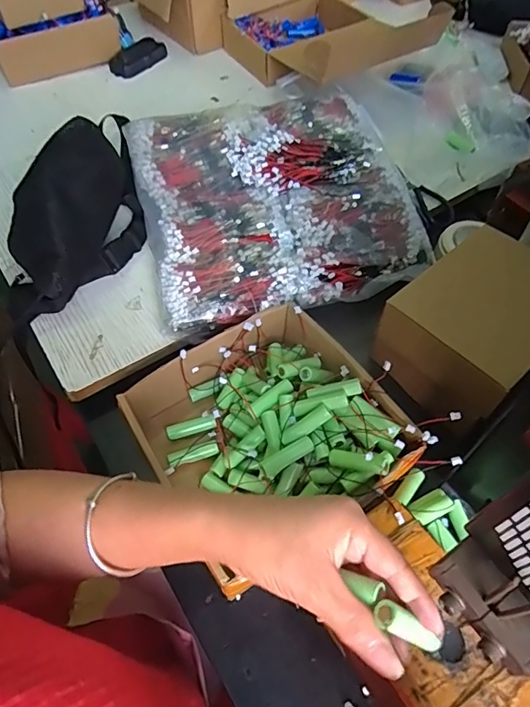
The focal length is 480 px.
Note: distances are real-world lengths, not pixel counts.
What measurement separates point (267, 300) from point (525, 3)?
910 mm

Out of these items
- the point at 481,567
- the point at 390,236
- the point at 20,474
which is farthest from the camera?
the point at 390,236

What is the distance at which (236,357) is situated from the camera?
0.502m

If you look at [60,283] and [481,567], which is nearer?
[481,567]

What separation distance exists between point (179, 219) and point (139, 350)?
0.156 m

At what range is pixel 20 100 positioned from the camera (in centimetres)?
79.6

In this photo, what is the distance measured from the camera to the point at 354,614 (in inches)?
9.77

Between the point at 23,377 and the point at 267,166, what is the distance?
16.54 inches

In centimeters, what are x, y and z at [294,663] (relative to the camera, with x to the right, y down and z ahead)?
(2.3, 24.1, 37.1)

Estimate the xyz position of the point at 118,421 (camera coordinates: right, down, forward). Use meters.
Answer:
(-0.148, 0.068, 0.483)

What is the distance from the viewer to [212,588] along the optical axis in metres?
0.402

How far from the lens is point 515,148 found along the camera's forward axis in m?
0.672

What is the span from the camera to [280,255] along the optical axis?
20.26 inches

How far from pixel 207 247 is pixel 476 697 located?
435 millimetres

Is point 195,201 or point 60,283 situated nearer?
point 60,283

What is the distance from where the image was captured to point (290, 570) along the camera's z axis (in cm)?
25.2

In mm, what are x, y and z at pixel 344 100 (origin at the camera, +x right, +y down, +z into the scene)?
(113, -362, 681)

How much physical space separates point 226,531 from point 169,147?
51.3 cm

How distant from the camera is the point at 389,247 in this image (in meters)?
0.557

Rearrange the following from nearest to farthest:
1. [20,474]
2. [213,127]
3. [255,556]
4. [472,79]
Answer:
1. [255,556]
2. [20,474]
3. [213,127]
4. [472,79]

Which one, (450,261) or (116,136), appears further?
(116,136)

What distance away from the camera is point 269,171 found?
55.1cm

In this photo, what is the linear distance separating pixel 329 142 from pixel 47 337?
0.414 metres
